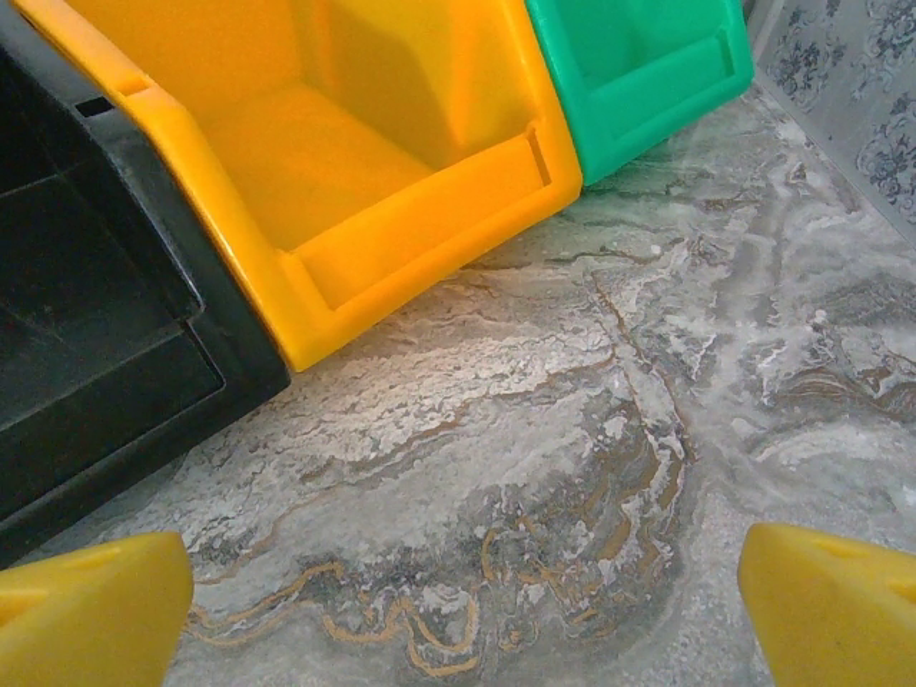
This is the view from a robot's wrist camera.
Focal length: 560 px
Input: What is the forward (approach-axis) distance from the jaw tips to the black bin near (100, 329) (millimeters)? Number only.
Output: 99
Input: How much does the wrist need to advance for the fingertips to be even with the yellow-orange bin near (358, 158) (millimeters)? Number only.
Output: 190
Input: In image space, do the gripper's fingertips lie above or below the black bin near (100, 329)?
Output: below
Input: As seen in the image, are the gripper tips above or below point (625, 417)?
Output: below
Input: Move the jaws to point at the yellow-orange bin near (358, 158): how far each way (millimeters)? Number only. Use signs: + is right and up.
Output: -45, 41
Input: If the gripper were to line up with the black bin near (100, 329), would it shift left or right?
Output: left
